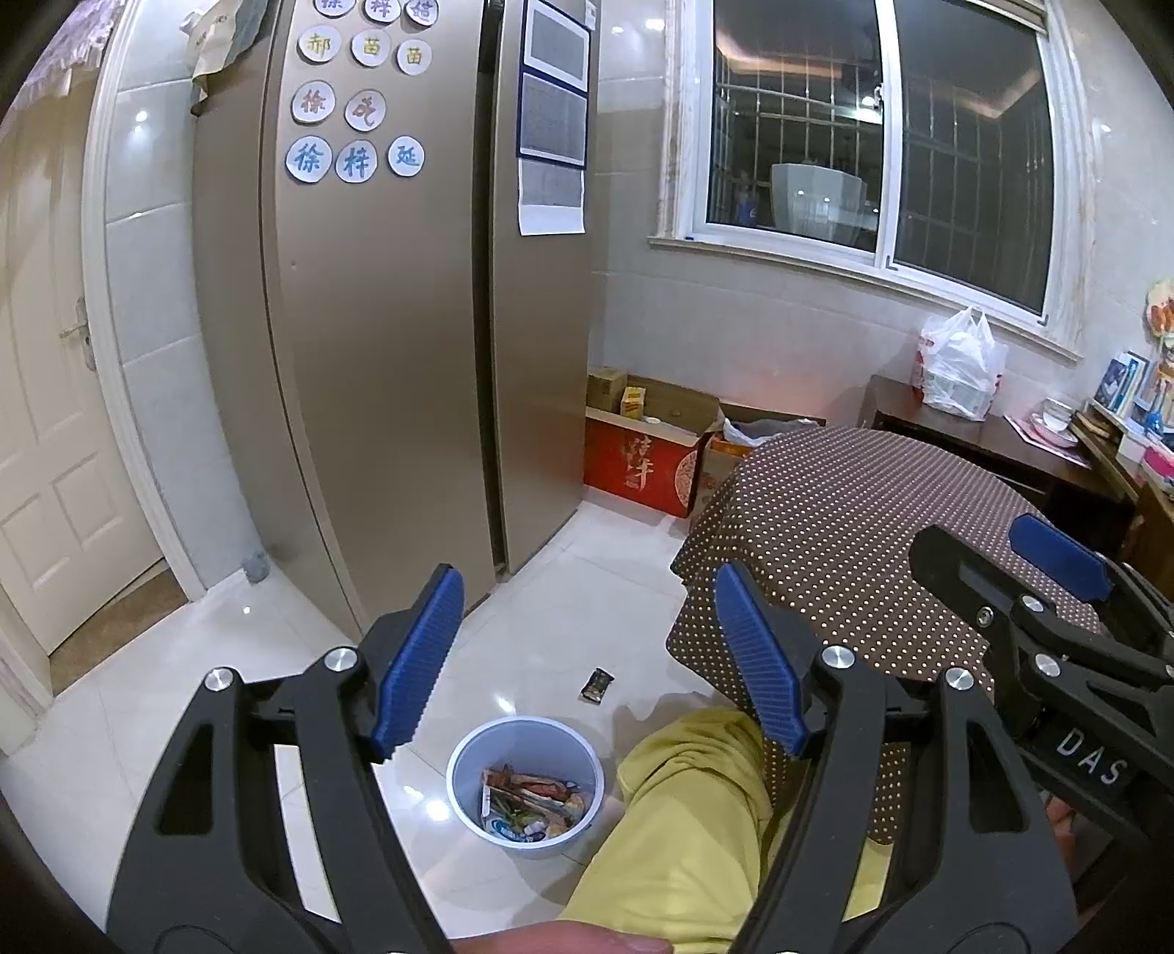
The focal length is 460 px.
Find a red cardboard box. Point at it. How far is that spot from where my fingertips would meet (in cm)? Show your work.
Where the fingertips would meet: at (588, 573), depth ≈ 13.1 cm
Red cardboard box: at (646, 461), depth ≈ 157.9 cm
Forward = object depth − fingertip depth = 157.9 − 13.1 = 144.8 cm
Right of the fingertips ≈ 19.7 cm
Down from the fingertips ≈ -1.0 cm
Total distance = √(forward² + right² + down²) = √(144.8² + 19.7² + (-1.0)²) = 146.1 cm
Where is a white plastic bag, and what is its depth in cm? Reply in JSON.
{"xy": [960, 359], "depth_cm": 92.2}
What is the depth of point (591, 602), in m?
1.244
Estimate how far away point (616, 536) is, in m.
1.509
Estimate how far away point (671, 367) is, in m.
1.650
